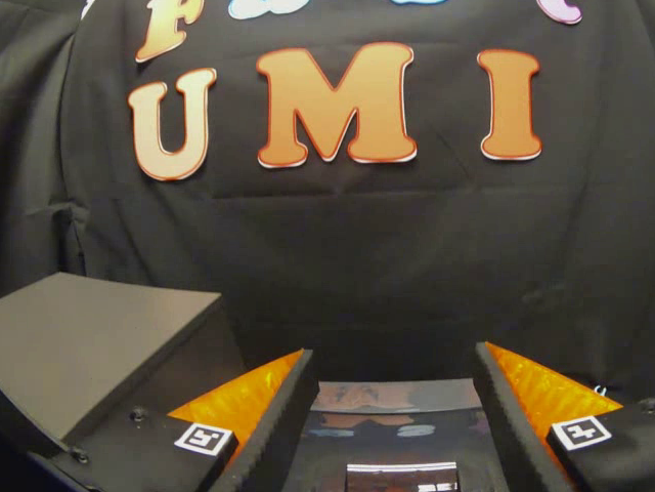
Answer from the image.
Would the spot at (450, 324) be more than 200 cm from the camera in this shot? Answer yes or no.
no

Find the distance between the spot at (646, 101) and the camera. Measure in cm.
54.8

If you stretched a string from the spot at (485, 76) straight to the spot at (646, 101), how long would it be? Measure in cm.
54.9

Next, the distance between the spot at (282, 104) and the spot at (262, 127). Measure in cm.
8.2

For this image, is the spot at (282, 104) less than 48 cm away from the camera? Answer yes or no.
no

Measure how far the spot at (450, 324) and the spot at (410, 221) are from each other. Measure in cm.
34.2

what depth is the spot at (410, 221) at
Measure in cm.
76.9

